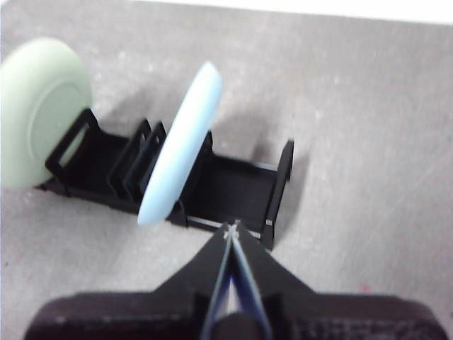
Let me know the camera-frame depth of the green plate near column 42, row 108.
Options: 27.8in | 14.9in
14.9in
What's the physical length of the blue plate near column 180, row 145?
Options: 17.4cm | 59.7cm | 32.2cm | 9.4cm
17.4cm
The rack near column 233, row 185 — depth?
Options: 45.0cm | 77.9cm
45.0cm
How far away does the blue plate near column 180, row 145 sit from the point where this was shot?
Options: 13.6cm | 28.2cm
28.2cm
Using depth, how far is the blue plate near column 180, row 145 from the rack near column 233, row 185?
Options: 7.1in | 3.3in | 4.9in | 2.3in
7.1in
